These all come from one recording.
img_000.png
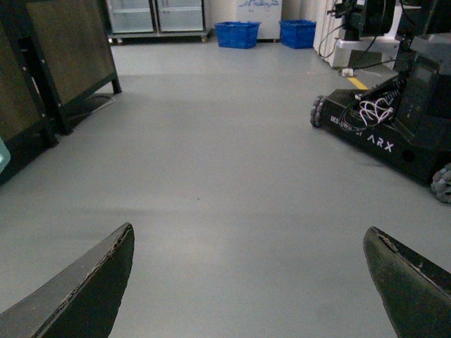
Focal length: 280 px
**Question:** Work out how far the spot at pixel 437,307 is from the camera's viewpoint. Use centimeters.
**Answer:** I'd say 6.9 centimetres.

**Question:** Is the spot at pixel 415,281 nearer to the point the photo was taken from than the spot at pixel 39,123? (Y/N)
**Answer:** Y.

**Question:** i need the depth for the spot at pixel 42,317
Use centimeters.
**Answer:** Depth: 5.9 centimetres.

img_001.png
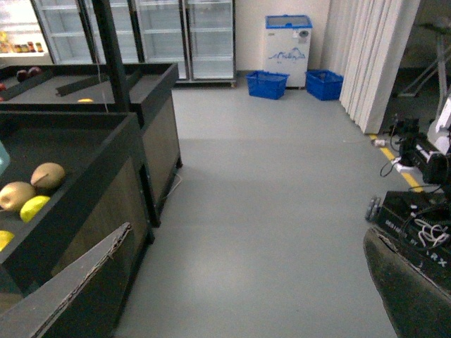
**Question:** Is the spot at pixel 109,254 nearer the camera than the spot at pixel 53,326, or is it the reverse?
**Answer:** The spot at pixel 53,326 is closer to the camera.

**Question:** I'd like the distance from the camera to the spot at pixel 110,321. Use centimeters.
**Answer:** Around 8.5 centimetres.

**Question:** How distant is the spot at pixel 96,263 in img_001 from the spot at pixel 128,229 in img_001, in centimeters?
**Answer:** Best guess: 2.0 centimetres.

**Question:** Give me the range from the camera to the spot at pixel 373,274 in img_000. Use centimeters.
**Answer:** That's 9.3 centimetres.

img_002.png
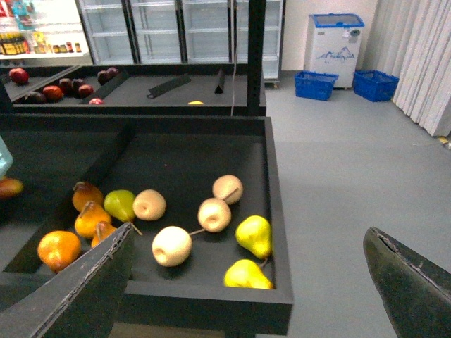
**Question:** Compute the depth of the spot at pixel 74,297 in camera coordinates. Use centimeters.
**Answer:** The camera is 6.7 centimetres from the spot at pixel 74,297.

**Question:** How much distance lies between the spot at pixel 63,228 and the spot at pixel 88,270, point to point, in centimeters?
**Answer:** Just about 69.7 centimetres.

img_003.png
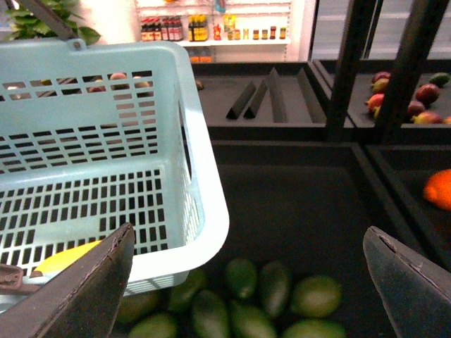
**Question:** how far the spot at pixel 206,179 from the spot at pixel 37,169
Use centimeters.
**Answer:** About 34.5 centimetres.

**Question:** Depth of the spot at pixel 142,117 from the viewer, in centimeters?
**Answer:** It's about 40.0 centimetres away.

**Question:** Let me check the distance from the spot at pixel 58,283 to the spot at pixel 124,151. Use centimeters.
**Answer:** Looks like 39.3 centimetres.

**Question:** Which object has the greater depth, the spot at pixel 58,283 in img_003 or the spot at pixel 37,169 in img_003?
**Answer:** Probably the spot at pixel 37,169 in img_003.

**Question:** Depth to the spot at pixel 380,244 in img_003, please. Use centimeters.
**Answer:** 9.0 centimetres from the camera.

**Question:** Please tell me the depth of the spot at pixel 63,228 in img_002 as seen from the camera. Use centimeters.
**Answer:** The camera is 66.6 centimetres from the spot at pixel 63,228 in img_002.

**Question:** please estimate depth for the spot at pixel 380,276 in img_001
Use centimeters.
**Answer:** Maybe 9.0 centimetres.

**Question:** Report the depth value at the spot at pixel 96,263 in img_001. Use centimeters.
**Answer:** Approximately 7.7 centimetres.

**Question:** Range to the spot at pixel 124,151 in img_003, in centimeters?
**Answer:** About 44.0 centimetres.

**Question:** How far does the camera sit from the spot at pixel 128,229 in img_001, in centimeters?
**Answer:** Roughly 9.5 centimetres.

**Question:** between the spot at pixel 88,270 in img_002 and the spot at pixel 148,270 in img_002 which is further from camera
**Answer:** The spot at pixel 148,270 in img_002 is further.

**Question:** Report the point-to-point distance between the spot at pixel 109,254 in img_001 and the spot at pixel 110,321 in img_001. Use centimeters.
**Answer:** 2.2 centimetres

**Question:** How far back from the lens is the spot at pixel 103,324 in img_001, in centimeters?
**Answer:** Somewhere near 8.1 centimetres.

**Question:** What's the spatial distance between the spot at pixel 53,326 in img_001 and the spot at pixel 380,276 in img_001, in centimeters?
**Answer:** ~9.2 centimetres

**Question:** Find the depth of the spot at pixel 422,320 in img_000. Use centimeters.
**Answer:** Looks like 7.4 centimetres.

